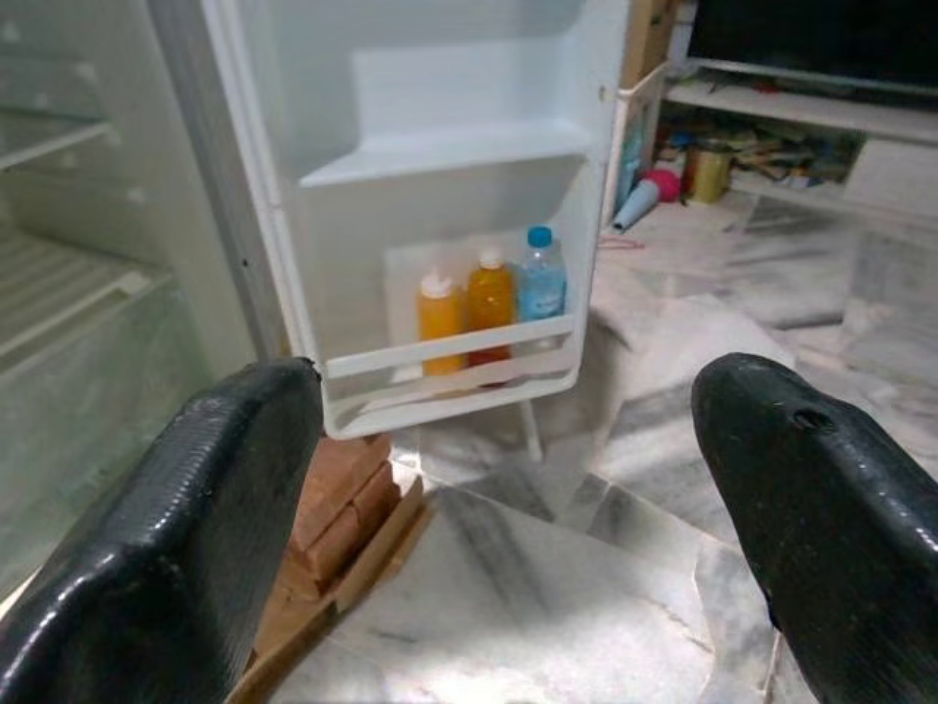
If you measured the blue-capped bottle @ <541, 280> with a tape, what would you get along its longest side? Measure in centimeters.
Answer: 11.8
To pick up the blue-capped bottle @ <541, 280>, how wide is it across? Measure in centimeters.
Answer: 5.7
